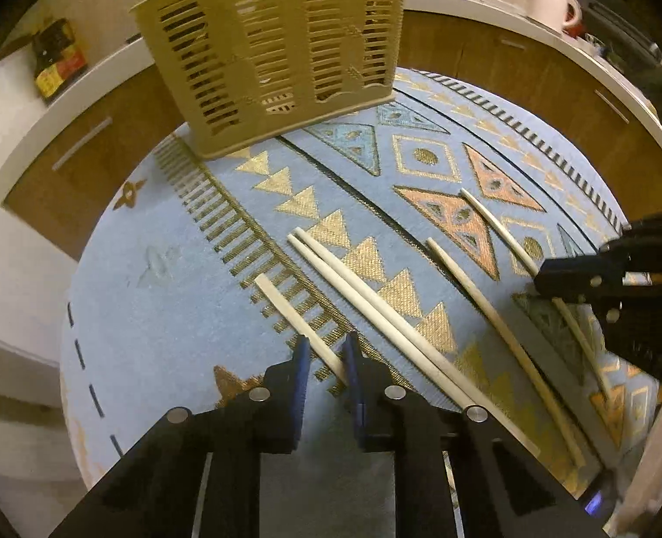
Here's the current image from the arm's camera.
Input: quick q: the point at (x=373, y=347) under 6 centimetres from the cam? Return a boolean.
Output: False
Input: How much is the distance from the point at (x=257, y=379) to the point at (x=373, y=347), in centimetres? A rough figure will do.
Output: 6 centimetres
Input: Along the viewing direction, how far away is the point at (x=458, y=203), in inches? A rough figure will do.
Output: 6 inches
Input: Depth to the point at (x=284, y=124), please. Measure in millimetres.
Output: 194 millimetres
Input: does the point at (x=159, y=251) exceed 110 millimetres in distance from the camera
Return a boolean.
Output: True
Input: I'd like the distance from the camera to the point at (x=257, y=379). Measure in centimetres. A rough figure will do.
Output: 13 centimetres
